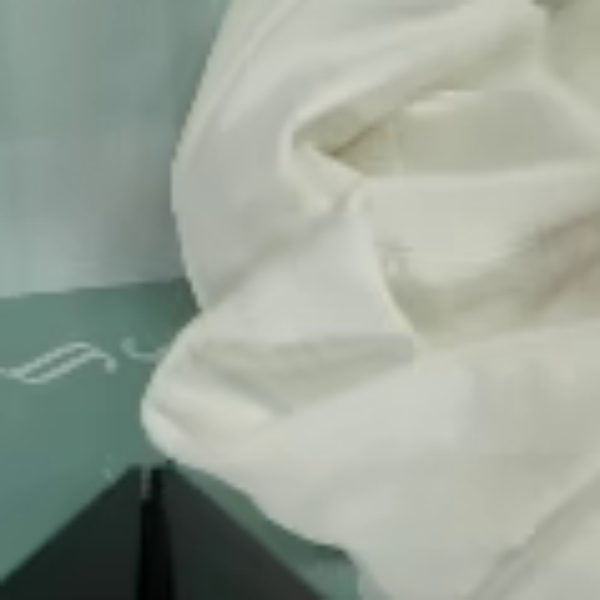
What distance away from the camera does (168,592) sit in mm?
168

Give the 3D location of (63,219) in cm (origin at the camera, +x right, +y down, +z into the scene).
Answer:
(-6.7, -2.3, 32.1)

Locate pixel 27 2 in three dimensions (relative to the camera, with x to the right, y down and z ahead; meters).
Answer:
(-0.073, -0.081, 0.306)

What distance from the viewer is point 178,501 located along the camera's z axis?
0.177m

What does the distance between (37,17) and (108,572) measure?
7.90 inches

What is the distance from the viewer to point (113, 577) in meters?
0.147

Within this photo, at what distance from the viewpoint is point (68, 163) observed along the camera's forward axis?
12.53 inches

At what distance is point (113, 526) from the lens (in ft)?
0.539

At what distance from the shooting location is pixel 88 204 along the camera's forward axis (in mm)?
322

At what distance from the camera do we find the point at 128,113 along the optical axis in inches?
12.59

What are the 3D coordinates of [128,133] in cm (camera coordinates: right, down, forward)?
(-4.8, -4.7, 32.1)

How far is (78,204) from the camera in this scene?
32.1 cm

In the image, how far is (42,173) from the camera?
317 mm
